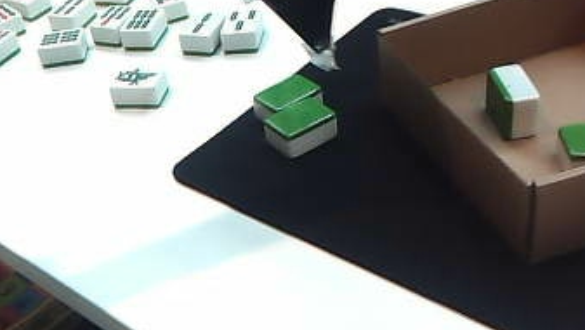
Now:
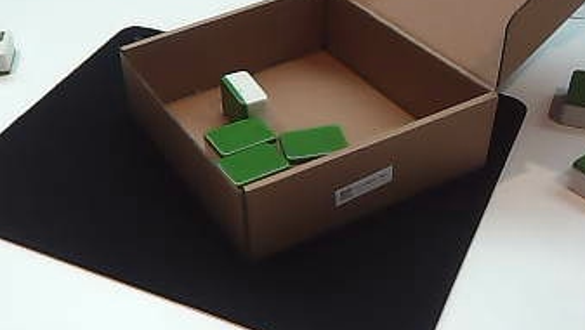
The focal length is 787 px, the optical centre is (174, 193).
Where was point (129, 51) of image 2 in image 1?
[389, 33]
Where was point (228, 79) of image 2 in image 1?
[496, 72]
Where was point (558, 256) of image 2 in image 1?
out of view
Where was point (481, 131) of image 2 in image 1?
out of view
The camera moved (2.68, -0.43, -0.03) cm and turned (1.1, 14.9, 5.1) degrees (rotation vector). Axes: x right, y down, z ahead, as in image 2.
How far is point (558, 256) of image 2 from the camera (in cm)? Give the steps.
In image 1: out of view, so can't triangulate
Depth ≈ 47.7 cm
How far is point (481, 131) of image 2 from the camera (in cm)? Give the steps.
In image 1: out of view, so can't triangulate
Depth ≈ 52.0 cm
